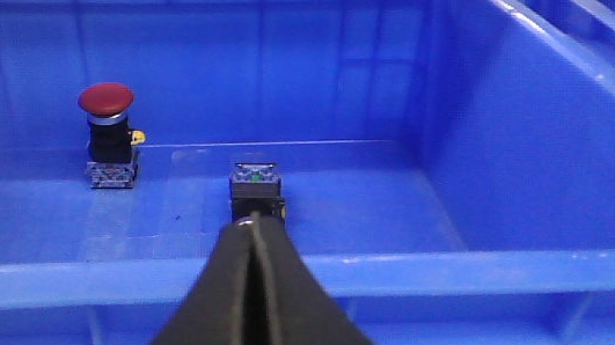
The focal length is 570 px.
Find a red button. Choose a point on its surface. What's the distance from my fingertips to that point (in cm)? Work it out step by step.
Where the fingertips would meet: pixel (252, 262), depth ≈ 11.7 cm
Red button: pixel (108, 100), depth ≈ 39.6 cm
Forward = object depth − fingertip depth = 39.6 − 11.7 = 27.9 cm
Right of the fingertips ≈ -9.9 cm
Down from the fingertips ≈ -3.8 cm
Straight-line distance = √(forward² + right² + down²) = √(27.9² + (-9.9)² + (-3.8)²) = 29.8 cm
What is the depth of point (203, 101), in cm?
45.4
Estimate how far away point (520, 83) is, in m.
0.309
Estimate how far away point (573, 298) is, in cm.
15.2
